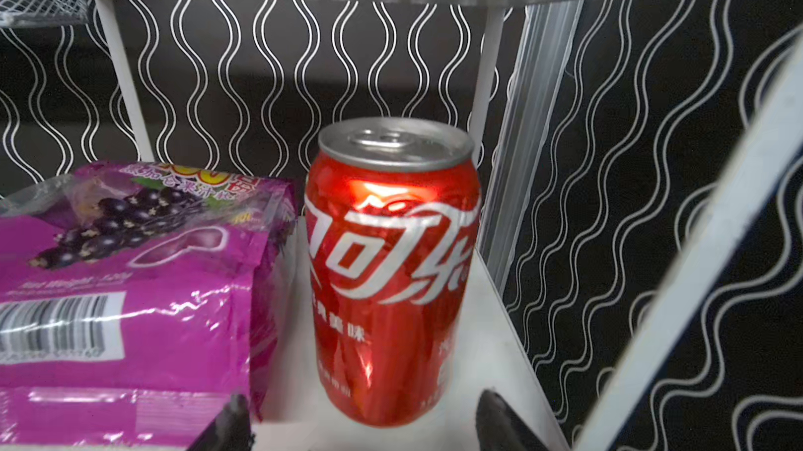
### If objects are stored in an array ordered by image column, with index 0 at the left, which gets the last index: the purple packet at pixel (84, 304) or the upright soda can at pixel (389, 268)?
the upright soda can

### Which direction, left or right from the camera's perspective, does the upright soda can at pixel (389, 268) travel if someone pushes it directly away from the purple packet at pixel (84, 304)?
right

